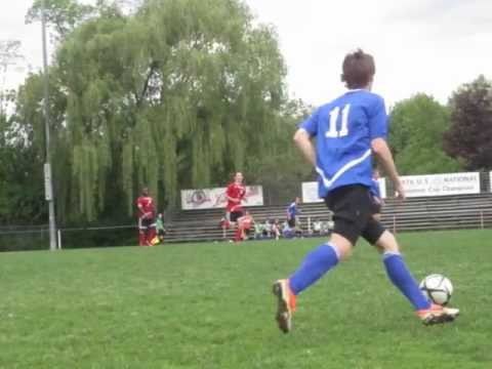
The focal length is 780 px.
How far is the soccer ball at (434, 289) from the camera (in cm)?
623.0
